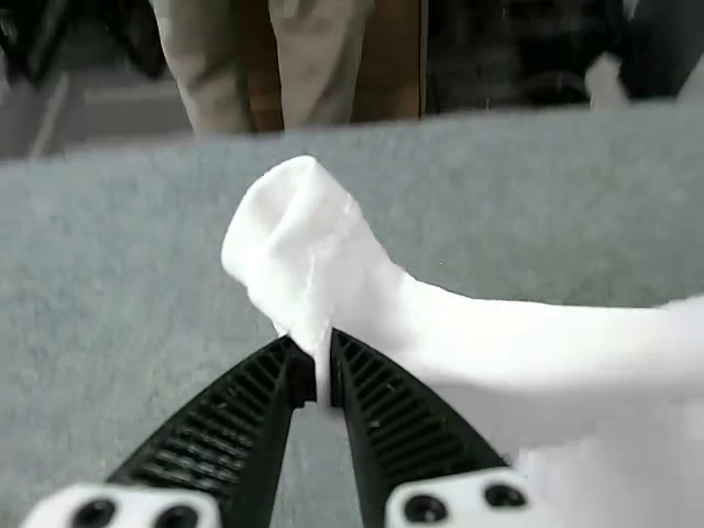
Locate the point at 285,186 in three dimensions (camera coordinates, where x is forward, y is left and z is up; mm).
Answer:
(149, 16, 21)

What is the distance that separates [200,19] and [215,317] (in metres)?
0.563

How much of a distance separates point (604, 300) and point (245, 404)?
0.370m

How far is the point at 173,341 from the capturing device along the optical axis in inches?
17.88

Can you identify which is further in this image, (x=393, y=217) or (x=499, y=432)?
(x=393, y=217)

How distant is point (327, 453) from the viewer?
14.92 inches

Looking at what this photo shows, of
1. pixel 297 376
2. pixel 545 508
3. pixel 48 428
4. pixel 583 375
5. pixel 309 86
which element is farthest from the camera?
pixel 309 86

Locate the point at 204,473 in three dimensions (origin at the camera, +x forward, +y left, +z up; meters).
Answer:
(0.083, 0.022, -0.035)

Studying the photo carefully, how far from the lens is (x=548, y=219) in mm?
439

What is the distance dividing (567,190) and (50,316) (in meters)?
0.503

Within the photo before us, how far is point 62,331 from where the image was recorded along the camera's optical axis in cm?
48.3

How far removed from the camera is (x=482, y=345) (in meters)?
0.163

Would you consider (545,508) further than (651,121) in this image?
No

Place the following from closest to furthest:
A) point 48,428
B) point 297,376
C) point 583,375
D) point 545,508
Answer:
point 545,508, point 297,376, point 583,375, point 48,428

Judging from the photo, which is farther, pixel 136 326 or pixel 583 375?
pixel 136 326

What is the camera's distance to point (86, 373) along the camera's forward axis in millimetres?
456

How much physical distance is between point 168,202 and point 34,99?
150.3 cm

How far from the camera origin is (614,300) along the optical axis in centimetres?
39.2

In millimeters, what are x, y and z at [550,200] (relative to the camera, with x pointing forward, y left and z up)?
(447, -188, 51)

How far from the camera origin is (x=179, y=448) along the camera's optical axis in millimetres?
88

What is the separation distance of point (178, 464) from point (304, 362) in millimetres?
44

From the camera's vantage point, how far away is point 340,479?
14.52 inches

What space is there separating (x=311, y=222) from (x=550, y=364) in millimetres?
89
